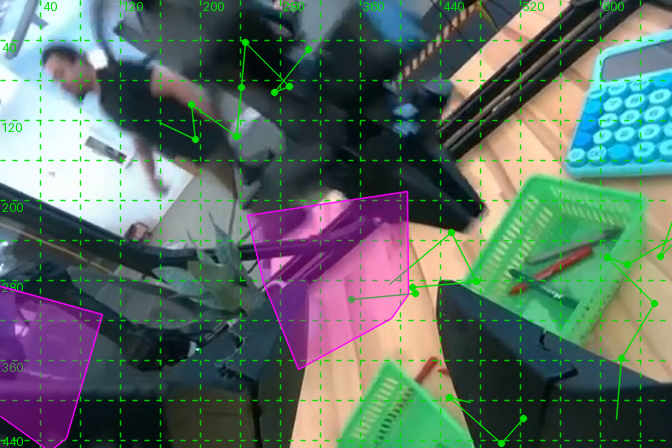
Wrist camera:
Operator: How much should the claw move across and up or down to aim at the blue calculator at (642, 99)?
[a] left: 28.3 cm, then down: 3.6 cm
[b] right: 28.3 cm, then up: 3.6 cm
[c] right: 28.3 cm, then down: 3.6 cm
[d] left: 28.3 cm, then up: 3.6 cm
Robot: b
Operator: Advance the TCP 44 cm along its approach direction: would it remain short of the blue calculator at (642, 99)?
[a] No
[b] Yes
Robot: a
